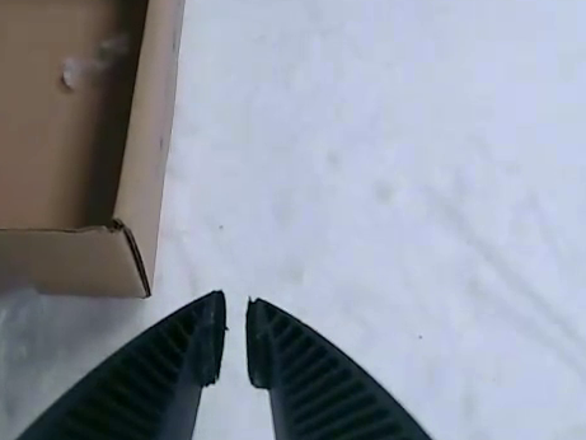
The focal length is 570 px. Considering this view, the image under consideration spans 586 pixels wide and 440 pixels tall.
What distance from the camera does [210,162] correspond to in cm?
22.3

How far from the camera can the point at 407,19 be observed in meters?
0.273

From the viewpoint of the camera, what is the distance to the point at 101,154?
21.7 cm

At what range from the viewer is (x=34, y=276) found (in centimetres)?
17.1

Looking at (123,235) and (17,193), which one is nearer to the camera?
(123,235)

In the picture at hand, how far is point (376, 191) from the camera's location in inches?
8.88

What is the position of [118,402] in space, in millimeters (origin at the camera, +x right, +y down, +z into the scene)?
(-30, 31, 96)

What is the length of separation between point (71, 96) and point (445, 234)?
0.157 m

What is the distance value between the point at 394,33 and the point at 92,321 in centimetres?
18.2

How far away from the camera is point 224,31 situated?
0.841ft

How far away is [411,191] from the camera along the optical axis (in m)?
0.228

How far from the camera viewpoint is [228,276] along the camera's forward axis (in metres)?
0.201

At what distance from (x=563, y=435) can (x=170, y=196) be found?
0.157 meters

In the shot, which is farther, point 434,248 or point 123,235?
point 434,248

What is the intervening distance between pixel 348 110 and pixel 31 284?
0.464 feet

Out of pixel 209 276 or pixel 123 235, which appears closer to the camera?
pixel 123 235

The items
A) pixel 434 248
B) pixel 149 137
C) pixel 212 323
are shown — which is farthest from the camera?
pixel 434 248

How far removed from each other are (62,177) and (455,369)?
15.6 centimetres

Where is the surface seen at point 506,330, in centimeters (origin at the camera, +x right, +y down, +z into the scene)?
(7.5, 3.9, 20.4)

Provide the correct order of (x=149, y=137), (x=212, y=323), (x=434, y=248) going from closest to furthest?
(x=212, y=323)
(x=149, y=137)
(x=434, y=248)

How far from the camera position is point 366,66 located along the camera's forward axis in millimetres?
256

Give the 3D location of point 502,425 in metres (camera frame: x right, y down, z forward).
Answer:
(0.068, 0.067, 0.188)

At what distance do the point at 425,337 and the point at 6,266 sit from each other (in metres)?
0.136
